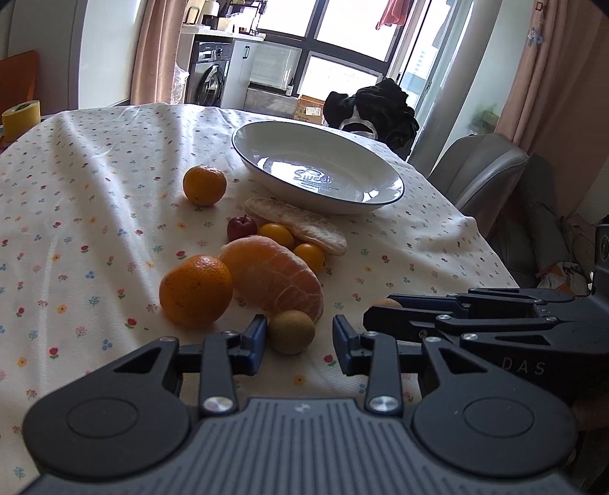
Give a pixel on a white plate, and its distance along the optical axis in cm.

x=266, y=144, 33.6 cm

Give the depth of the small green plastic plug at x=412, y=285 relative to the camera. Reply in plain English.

I don't see any small green plastic plug in this image.

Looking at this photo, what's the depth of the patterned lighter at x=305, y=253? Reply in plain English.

There isn't a patterned lighter in this view.

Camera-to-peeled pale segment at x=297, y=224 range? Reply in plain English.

Along the camera's viewing axis, the peeled pale segment at x=297, y=224 is 21.7 cm out.

